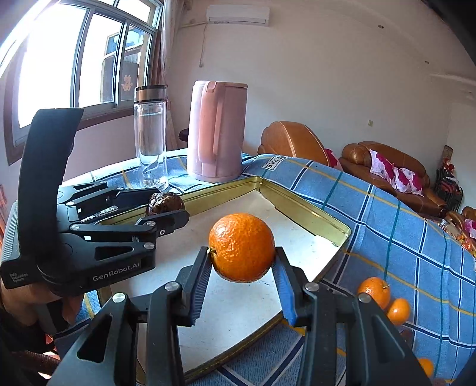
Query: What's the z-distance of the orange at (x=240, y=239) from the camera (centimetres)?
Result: 10.0 centimetres
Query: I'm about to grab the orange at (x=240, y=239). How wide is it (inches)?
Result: 1.5 inches
